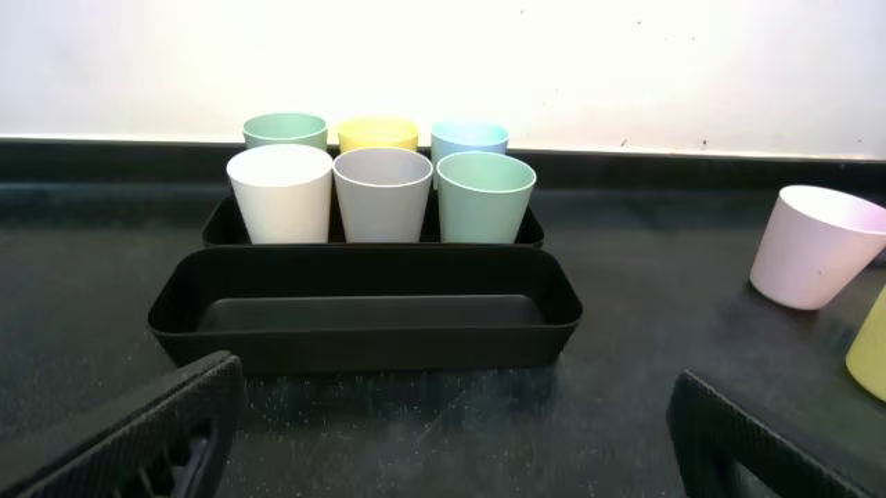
If the white plastic cup at 281,194 is dragged toward the mint green plastic cup at 486,197, which side of the white plastic cup at 281,194 trails, right or left?
left
In a horizontally flipped copy of this photo, is the white plastic cup at 281,194 to the left or right of the mint green plastic cup at 486,197?
right
